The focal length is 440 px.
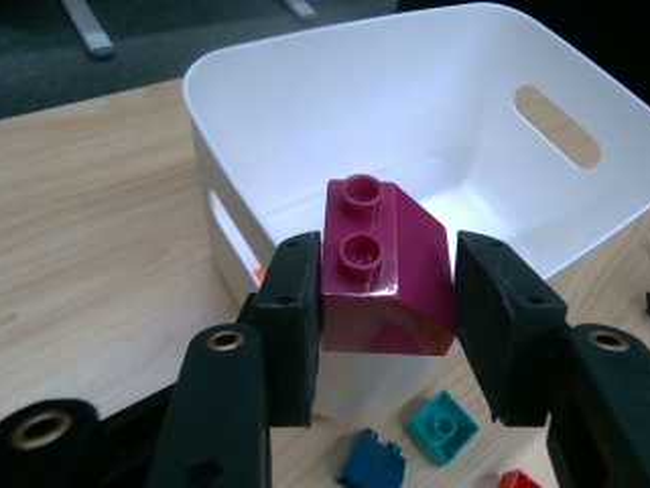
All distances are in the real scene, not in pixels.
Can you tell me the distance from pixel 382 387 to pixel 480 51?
0.262 meters

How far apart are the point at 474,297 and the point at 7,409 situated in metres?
0.276

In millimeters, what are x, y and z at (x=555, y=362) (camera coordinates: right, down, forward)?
(39, 20, 72)

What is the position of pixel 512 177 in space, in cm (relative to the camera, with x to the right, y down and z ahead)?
(15.9, -5.6, 36.5)

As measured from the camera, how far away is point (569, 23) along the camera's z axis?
92.0cm

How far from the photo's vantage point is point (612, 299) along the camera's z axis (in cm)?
36.8

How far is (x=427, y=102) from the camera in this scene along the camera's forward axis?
1.176 ft

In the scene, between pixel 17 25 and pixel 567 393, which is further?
pixel 17 25

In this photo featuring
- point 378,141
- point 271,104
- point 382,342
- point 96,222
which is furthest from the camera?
point 378,141

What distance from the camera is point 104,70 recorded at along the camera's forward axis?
52.72 inches

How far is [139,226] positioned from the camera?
0.331m

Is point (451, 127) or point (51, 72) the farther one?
point (51, 72)

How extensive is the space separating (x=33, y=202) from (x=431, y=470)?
0.332 metres

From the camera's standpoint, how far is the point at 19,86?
1246mm

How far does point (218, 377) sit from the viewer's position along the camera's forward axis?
0.062 meters

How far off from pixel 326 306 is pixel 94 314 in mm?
249

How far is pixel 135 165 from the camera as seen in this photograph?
1.187ft

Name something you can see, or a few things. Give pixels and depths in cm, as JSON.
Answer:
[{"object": "magenta sloped brick", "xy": [382, 269], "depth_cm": 9.4}, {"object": "white bin", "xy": [626, 112], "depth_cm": 27.6}, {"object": "worktop", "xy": [45, 265], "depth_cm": 30.2}]
